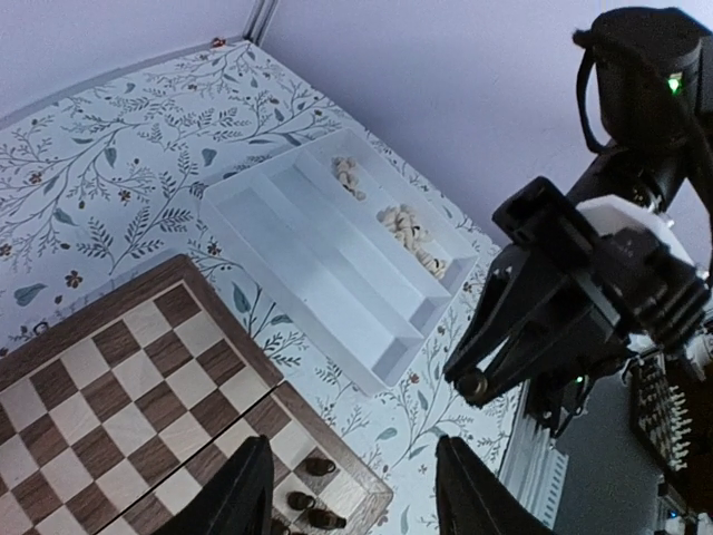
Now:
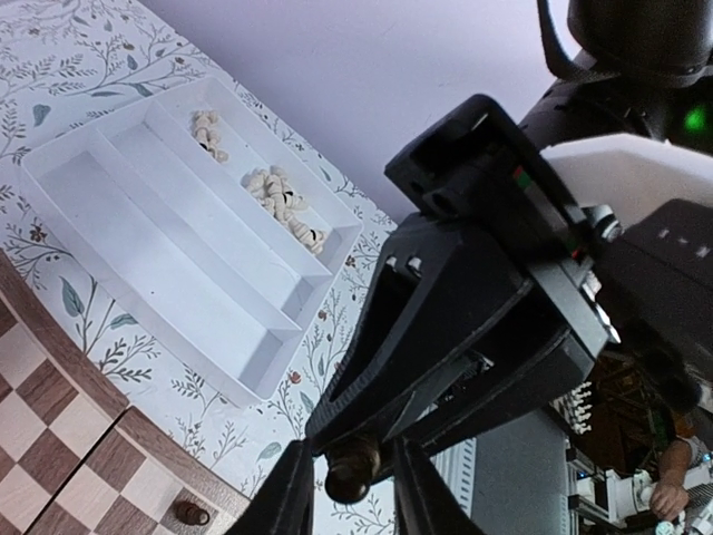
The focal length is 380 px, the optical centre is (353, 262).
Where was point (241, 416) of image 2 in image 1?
[367, 403]
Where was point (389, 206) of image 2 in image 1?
[501, 241]
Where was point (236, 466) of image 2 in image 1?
[359, 441]
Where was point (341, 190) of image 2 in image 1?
[461, 226]
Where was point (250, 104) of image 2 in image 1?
[380, 150]
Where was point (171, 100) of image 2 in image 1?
[316, 148]
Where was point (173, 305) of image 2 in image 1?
[321, 311]
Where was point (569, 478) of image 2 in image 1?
[659, 515]
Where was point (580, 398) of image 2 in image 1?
[680, 435]
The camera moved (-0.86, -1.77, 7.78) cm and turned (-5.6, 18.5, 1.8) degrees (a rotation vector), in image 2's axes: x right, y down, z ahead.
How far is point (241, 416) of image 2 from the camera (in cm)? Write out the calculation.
Same point in image 1: (367, 403)
Lens distortion: too large to triangulate
Estimated depth ≈ 27.6 cm
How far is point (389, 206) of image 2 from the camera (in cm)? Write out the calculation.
Same point in image 1: (501, 241)
Lens distortion: too large to triangulate
Estimated depth ≈ 61.9 cm
